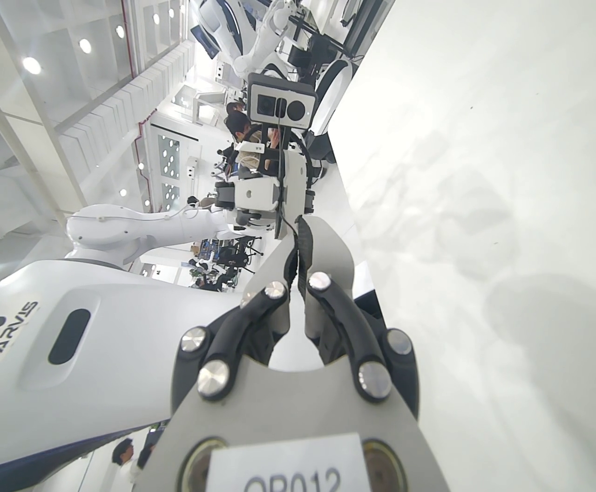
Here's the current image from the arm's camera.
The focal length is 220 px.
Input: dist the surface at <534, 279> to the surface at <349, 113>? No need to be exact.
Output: approx. 42 cm
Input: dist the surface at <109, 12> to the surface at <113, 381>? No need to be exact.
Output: approx. 592 cm
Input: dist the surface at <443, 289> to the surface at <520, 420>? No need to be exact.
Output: approx. 9 cm
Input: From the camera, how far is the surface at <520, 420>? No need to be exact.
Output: approx. 14 cm
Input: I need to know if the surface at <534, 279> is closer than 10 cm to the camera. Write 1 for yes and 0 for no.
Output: 0
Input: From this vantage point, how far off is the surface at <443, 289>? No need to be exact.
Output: approx. 20 cm
